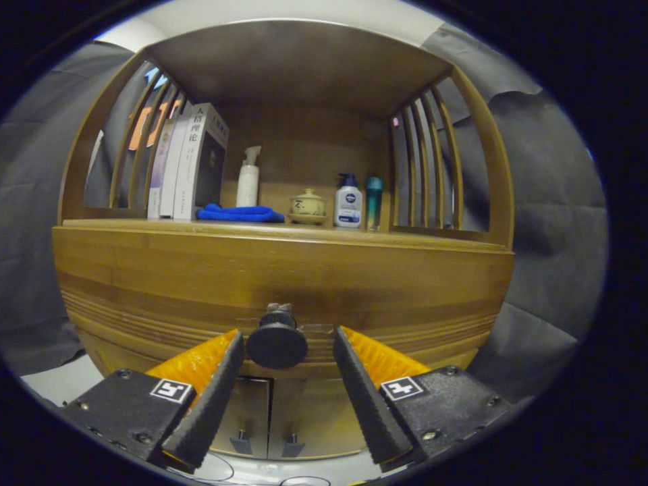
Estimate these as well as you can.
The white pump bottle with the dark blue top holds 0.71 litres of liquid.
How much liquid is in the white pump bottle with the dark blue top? It holds 0.71 litres of liquid.
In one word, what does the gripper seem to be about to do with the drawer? Open
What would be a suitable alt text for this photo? A two-fingered gripper reaches toward the dark round knob of a wooden drawer beneath a shelf of books and bottles.
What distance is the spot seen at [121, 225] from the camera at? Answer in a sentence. I'd say 12.4 cm.
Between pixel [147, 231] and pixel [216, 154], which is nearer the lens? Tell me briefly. Closer: pixel [147, 231]
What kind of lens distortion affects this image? The image has strong fisheye distortion, with curved edges and dark corners.
